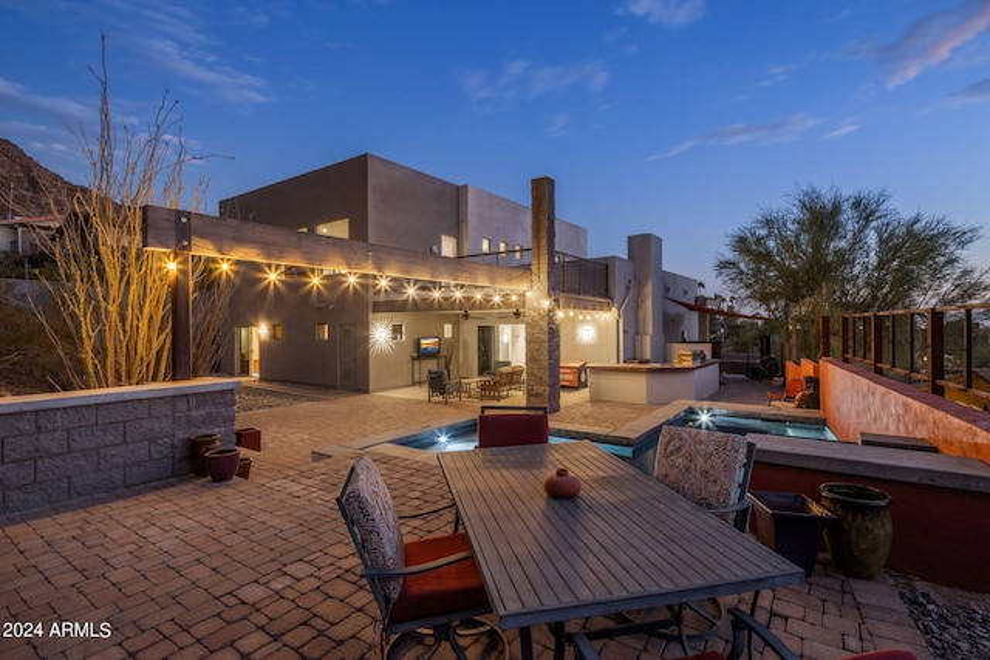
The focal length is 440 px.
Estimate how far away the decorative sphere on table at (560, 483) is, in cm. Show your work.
Endpoints: (543, 483), (581, 483)
Real span ≈ 21.2 cm
Apparent span = 581 - 543 = 38 px
Depth = focal length × real span / apparent span = 440 × 21.2 / 38 = 245.5 cm
